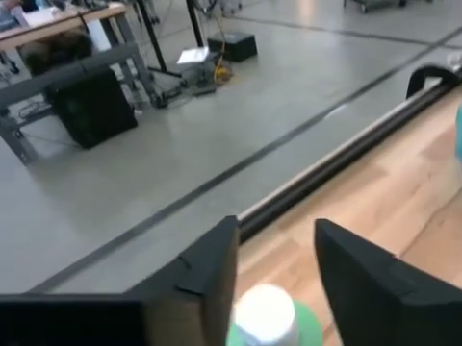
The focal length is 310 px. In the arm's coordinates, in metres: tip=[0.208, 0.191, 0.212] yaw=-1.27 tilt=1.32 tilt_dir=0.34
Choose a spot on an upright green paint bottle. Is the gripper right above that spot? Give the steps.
Upright green paint bottle: pixel (266, 318)
Where the gripper would land: (288, 306)
Error right in the image ≈ -0.010 m
Error up in the image ≈ -0.004 m
Image right, in the arm's axes = (cos(yaw), sin(yaw)) = (cos(-1.27), sin(-1.27)) = (0.296, -0.955)
Image up, in the arm's axes = (-sin(yaw), cos(yaw)) = (0.955, 0.296)
Move = error right × image right + error up × image up = -0.010 × (0.296, -0.955) + (-0.004) × (0.955, 0.296) = (-0.007, 0.008) m
New position = tip + move = (0.208, 0.191) + (-0.007, 0.008) = (0.201, 0.199) m
Length of the move = √((-0.007)² + 0.008²) = 0.011 m
Lined up (within 0.02 m)? 0.011 < 0.02, so yes
